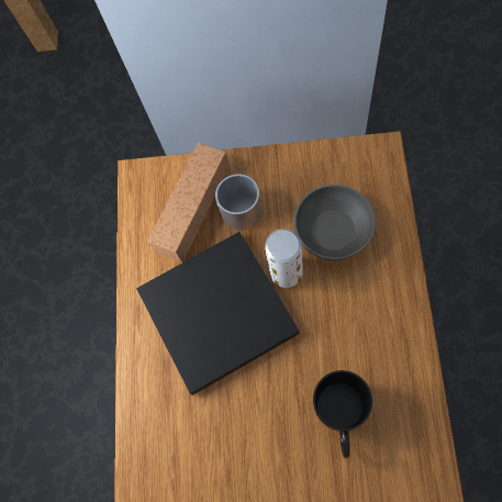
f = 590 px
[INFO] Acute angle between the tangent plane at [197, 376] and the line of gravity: 90 deg
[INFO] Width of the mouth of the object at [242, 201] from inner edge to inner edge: 7 cm
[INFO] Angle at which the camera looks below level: 69 deg
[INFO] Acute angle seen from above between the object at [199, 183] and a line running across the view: 66 deg
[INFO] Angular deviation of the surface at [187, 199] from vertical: 90 deg
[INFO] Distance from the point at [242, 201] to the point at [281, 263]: 21 cm
